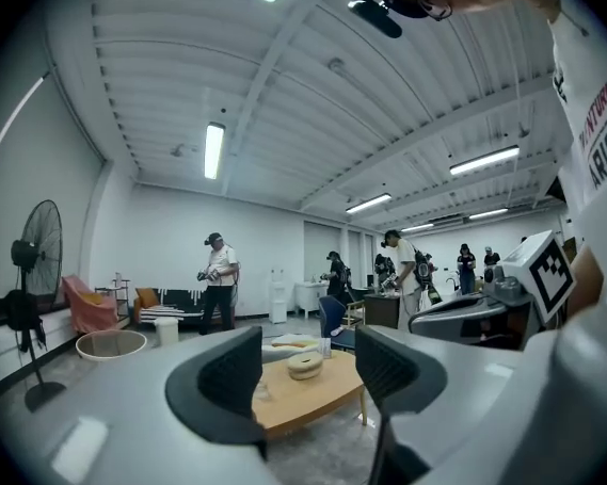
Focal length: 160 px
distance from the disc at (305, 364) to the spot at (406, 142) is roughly 2.69 m
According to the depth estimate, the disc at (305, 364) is 0.77 m from the camera.
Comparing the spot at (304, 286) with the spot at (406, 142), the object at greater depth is the spot at (304, 286).
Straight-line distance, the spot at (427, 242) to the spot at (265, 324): 5.89 m.
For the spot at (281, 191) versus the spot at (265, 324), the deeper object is the spot at (281, 191).
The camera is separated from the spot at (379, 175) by 2.85 m.
